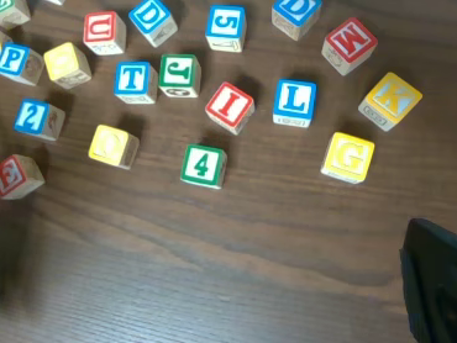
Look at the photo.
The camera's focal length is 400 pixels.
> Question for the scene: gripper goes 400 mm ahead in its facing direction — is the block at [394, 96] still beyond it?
no
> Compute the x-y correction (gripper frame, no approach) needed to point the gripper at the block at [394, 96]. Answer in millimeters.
It's 156 mm right and 39 mm down.
